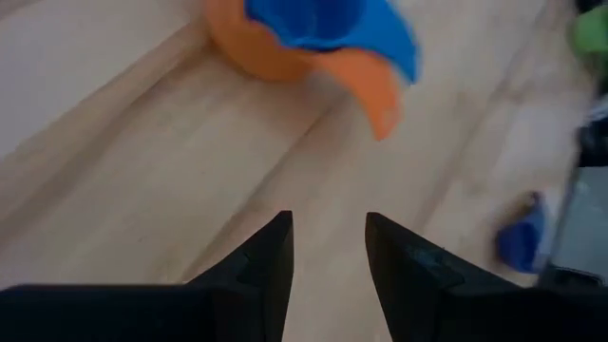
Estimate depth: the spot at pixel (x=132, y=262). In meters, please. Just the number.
0.152
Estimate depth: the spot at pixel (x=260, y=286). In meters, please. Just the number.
0.058
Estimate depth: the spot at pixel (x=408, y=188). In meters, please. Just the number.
0.259
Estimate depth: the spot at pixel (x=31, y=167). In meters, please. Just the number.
0.134
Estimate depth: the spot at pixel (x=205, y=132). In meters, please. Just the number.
0.175
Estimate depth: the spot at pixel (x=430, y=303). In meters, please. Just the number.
0.063
